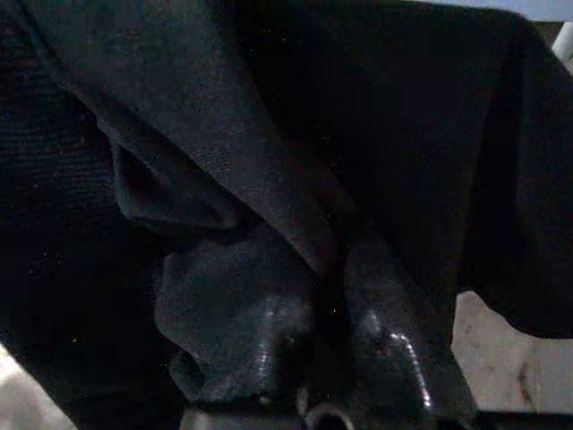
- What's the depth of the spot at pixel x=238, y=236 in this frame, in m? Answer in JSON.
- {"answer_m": 0.086}
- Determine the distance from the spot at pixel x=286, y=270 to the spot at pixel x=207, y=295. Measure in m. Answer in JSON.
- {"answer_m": 0.033}
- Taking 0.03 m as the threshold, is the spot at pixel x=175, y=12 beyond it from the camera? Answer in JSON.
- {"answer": true}
